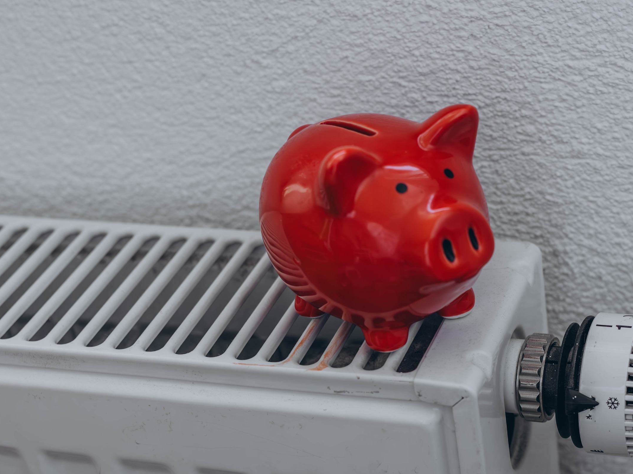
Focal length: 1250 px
Input: Which is at a greater distance from the camera, the knurled metal nut at (532,376) or the pig's ear at (343,177)?
(A) the pig's ear
(B) the knurled metal nut
Output: B
Input: Which is at a greater distance from the camera, point (76,382) or the red piggy bank at (377,221)?
(A) point (76,382)
(B) the red piggy bank at (377,221)
Output: A
Input: Which is at a greater distance from the camera, the pig's snout at (459,244) or point (583,245)?
(A) the pig's snout at (459,244)
(B) point (583,245)
Output: B
Input: Depth reading at the black rubber ring on valve at (578,378)?
(A) 29.1 centimeters
(B) 44.7 centimeters
Output: B
Input: How far is the pig's ear at (343,177) located from the red piggy bank at (377,221)?
(A) 2.9 centimeters
(B) 1.7 centimeters
(C) 4.8 centimeters
Output: B
Input: dist the black rubber ring on valve at (578,378) to the pig's snout at (459,244)?
(A) 14.0 centimeters
(B) 7.9 centimeters
Output: B
Input: Give the depth of point (534,376) relative to the camera.
(A) 21.1 centimeters
(B) 44.9 centimeters
Output: B
